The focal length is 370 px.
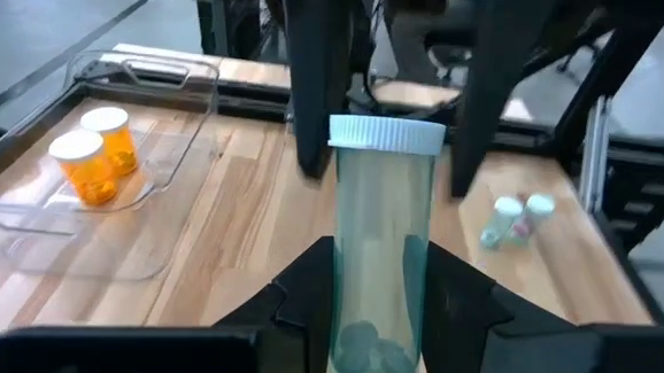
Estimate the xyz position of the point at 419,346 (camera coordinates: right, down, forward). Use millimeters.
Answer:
(22, 39, 90)

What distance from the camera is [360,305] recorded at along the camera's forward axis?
0.086 m

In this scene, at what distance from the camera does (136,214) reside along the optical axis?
1.346 feet

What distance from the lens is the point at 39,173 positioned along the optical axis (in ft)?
1.432

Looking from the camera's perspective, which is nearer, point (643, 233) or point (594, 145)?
point (594, 145)

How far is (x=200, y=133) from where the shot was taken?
52.8cm

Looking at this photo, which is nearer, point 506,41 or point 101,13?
point 506,41

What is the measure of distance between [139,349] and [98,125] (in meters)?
0.447

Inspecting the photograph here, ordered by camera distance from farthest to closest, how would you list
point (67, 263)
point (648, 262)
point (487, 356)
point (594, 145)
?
point (648, 262) > point (594, 145) > point (67, 263) > point (487, 356)

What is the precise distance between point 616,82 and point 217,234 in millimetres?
543

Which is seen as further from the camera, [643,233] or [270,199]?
[643,233]

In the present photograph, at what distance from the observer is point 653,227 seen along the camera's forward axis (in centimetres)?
63.0

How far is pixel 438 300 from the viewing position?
0.259 ft

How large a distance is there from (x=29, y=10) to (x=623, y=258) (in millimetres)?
3826

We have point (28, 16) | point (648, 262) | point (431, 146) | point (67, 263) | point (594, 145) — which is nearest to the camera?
point (431, 146)

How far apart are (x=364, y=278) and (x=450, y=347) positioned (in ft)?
0.076

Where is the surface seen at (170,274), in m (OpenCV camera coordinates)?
(-0.156, 0.085, 0.361)

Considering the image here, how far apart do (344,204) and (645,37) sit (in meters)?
0.547

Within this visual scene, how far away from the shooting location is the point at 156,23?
114.39 inches

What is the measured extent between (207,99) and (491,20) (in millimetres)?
530

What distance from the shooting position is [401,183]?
0.272 ft

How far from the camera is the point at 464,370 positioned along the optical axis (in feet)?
0.221

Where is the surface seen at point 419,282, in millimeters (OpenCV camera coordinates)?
(21, 23, 86)
